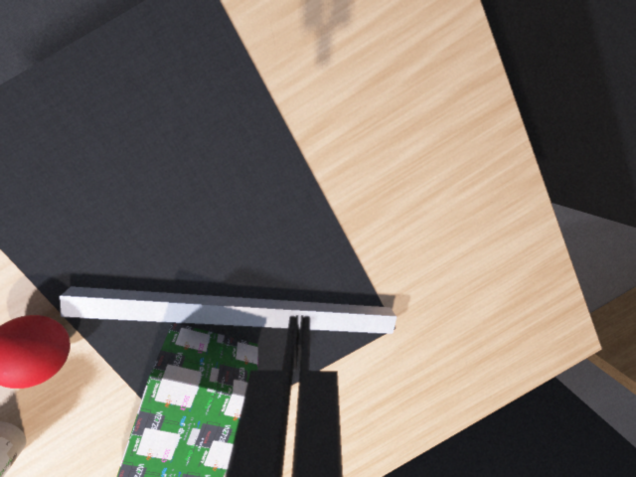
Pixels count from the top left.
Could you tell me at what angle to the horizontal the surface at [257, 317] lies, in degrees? Approximately 0°
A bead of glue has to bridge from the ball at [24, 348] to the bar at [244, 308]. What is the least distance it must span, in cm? Approximately 0.7 cm
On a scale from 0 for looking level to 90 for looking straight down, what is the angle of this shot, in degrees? Approximately 70°
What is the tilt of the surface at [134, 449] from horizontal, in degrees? Approximately 0°
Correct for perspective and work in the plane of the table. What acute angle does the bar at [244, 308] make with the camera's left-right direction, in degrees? Approximately 9°
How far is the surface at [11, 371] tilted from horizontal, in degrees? Approximately 8°
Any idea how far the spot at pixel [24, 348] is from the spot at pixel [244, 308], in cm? Approximately 16.4 cm
